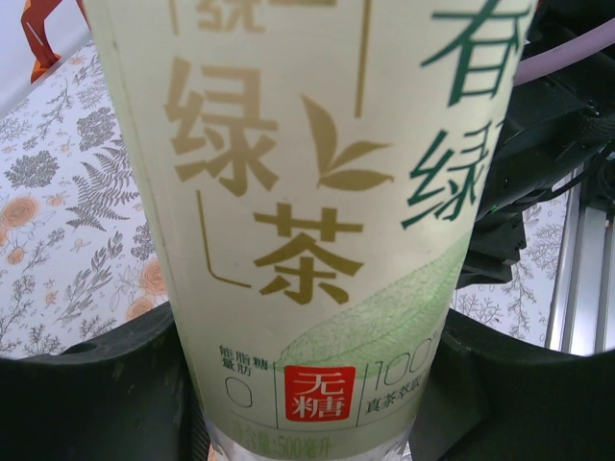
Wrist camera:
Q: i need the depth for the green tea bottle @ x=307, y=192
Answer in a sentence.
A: The green tea bottle @ x=307, y=192 is at a depth of 54mm.
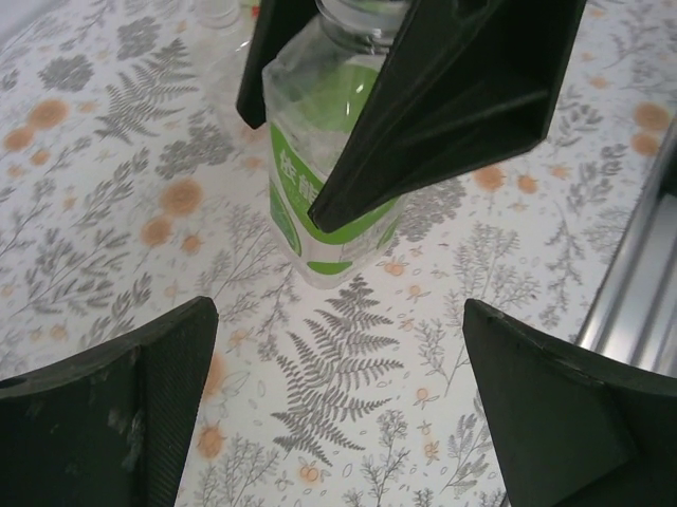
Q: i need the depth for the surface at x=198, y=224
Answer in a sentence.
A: The surface at x=198, y=224 is at a depth of 399mm.
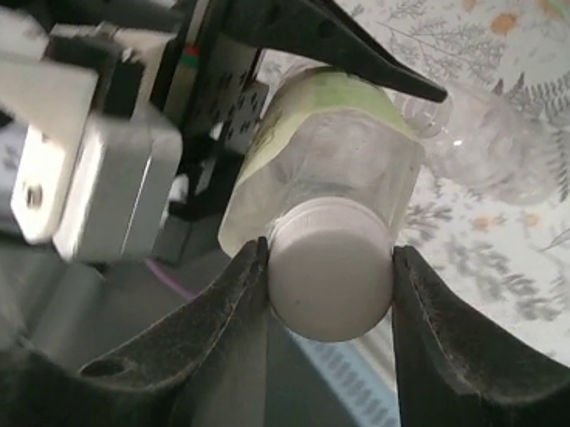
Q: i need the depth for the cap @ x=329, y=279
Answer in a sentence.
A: The cap @ x=329, y=279 is at a depth of 117mm.
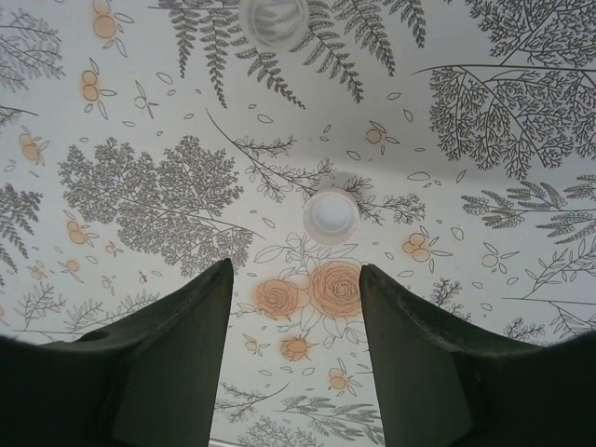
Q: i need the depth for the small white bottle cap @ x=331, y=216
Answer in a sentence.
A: The small white bottle cap @ x=331, y=216 is at a depth of 200mm.
